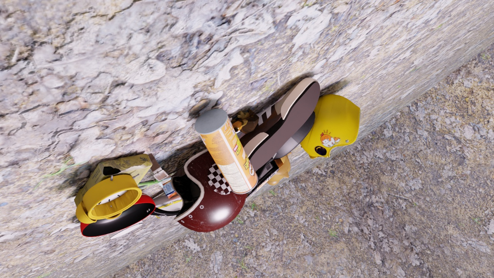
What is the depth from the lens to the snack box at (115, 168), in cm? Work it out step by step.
Edges: (79, 190), (152, 164)
Real span across the view ~ 17.4 cm
Span in the image = sqrt((152 - 79)**2 + (190 - 164)**2) = 77 px
Focal length ~ 350 px
Distance from the camera = focal length * real span / span in the image = 350 * 17.4 / 77 = 79.1 cm
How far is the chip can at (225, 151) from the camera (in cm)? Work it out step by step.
Edges: (205, 112), (251, 190)
Real span across the view ~ 20.9 cm
Span in the image = sqrt((251 - 205)**2 + (190 - 112)**2) = 91 px
Distance from the camera = focal length * real span / span in the image = 350 * 20.9 / 91 = 80.4 cm
